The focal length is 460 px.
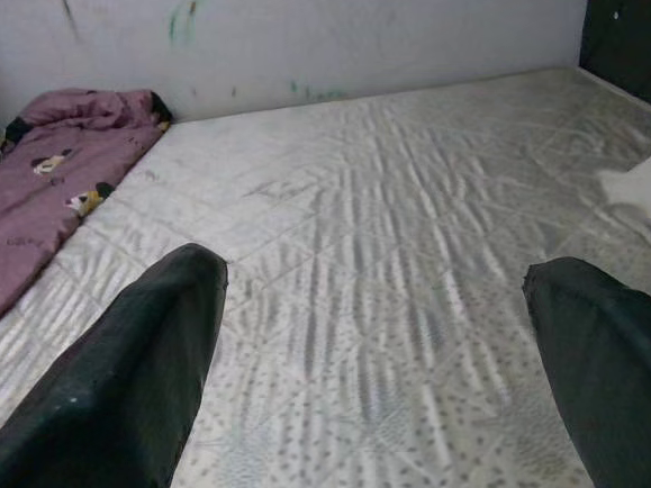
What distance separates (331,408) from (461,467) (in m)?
0.152

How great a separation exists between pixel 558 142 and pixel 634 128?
16.6 centimetres

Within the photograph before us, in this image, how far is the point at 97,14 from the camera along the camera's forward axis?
51.67 inches

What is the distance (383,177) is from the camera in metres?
0.954

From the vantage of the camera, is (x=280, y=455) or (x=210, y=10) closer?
(x=280, y=455)

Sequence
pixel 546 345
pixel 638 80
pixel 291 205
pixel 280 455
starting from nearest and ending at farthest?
pixel 546 345
pixel 280 455
pixel 291 205
pixel 638 80

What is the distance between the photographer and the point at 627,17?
1077 mm

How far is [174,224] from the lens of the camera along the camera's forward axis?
3.053 ft

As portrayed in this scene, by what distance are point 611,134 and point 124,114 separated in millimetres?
1259

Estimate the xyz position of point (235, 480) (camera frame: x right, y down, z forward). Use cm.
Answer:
(-9.2, 24.2, 46.9)

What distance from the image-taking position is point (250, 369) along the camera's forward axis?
1.922 ft

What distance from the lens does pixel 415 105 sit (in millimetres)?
1276

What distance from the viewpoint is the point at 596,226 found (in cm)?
72.1

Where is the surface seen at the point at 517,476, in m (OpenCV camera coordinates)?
(0.182, 0.220, 0.426)

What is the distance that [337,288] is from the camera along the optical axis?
687 millimetres

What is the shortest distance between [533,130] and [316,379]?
31.46 inches

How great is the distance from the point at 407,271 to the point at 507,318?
164mm

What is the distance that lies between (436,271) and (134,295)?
25.34 inches

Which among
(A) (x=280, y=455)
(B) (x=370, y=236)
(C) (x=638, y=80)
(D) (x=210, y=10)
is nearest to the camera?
(A) (x=280, y=455)

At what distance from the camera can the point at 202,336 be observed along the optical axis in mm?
88

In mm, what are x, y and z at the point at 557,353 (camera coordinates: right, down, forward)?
(46, 22, 90)

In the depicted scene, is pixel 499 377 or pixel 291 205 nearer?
pixel 499 377

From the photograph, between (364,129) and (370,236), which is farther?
(364,129)
